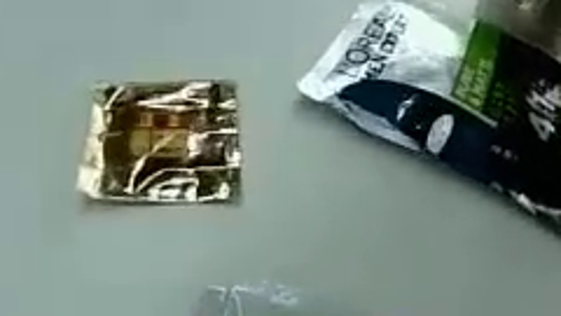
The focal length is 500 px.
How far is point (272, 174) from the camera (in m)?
0.19
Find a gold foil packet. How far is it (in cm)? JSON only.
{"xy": [164, 139], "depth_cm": 20.2}
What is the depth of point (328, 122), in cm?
21.2
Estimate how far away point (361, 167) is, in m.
0.20
